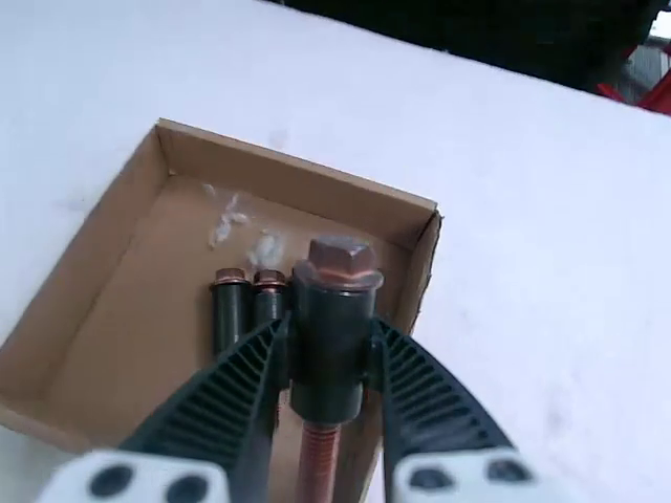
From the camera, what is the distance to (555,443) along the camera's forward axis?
9.37 inches

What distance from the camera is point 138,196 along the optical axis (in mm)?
255

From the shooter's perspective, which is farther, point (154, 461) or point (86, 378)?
point (86, 378)

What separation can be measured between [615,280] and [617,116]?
0.141 m

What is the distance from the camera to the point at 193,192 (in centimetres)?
28.1

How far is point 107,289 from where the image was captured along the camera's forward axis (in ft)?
0.823

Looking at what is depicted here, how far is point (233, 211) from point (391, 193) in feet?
0.310

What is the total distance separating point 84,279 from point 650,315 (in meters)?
0.311

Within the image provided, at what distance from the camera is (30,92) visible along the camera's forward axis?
0.319 metres

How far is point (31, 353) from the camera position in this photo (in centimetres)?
21.9

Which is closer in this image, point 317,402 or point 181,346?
point 317,402

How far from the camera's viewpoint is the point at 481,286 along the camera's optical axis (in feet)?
0.906

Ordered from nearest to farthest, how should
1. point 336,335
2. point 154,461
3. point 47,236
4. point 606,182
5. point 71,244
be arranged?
point 154,461 → point 336,335 → point 71,244 → point 47,236 → point 606,182

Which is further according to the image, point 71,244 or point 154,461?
point 71,244

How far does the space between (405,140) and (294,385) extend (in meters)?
0.238

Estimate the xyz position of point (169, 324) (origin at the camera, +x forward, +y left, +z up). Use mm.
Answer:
(244, 92, -37)

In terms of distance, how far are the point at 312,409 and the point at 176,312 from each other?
148 millimetres

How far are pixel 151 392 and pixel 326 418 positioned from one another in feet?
0.456

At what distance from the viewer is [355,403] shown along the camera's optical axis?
127mm

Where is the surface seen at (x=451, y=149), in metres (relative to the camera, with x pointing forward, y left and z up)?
(0.329, -0.073, 0.071)

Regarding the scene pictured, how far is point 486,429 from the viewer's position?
86 millimetres

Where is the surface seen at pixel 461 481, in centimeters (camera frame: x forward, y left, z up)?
(7.2, -1.7, -3.5)

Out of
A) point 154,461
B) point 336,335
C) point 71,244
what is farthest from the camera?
point 71,244
